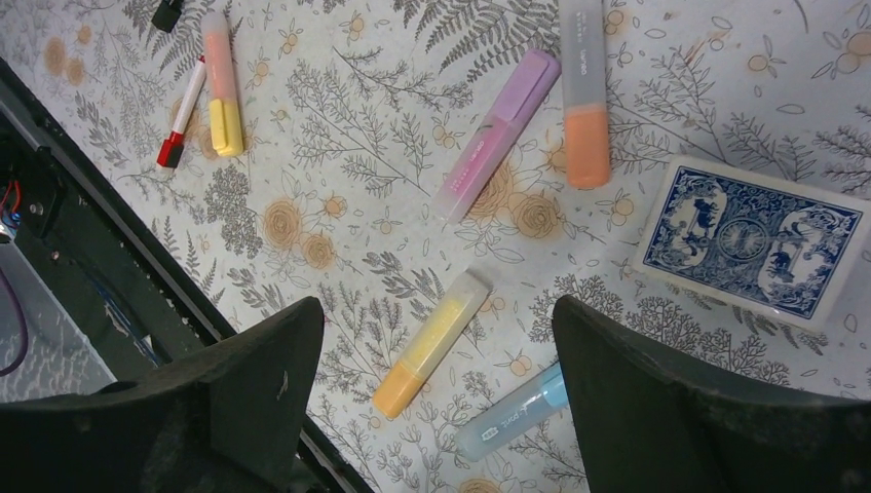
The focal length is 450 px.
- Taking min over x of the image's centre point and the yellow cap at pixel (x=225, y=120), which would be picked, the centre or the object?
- The object
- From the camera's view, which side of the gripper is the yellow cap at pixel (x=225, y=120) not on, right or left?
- Right
